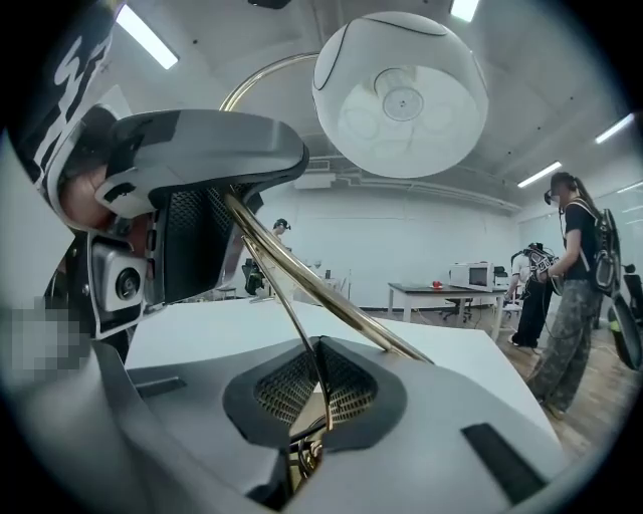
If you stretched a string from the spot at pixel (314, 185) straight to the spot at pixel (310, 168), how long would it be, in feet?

approx. 1.6 feet

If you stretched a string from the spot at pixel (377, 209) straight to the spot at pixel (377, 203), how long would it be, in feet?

approx. 0.5 feet

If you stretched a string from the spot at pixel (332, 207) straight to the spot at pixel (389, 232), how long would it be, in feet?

approx. 4.7 feet

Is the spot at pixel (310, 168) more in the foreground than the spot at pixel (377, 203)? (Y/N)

Y

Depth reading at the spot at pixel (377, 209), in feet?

approx. 10.9 feet

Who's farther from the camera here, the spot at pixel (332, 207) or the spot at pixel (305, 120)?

the spot at pixel (332, 207)

